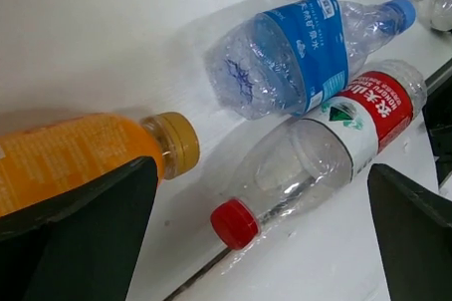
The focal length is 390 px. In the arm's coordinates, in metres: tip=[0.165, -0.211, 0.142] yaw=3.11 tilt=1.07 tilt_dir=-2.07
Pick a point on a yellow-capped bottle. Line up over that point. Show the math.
Yellow-capped bottle: pixel (11, 171)
Going straight down, the gripper lands at: (159, 153)
Gap right in the picture ≈ -0.073 m
Gap up in the picture ≈ -0.005 m
Picture right, in the arm's axes = (cos(yaw), sin(yaw)) = (cos(3.11), sin(3.11)) = (-1.000, 0.032)
Picture up, in the arm's axes = (-sin(yaw), cos(yaw)) = (-0.032, -1.000)
Move = gap right × picture right + gap up × picture up = -0.073 × (-1.000, 0.032) + (-0.005) × (-0.032, -1.000) = (0.073, 0.003) m
Goal = tip + move = (0.165, -0.211) + (0.073, 0.003) = (0.238, -0.208) m
Length of the move = √(0.073² + 0.003²) = 0.073 m
Lined up already (within 0.02 m)? 0.073 ≥ 0.02, so no
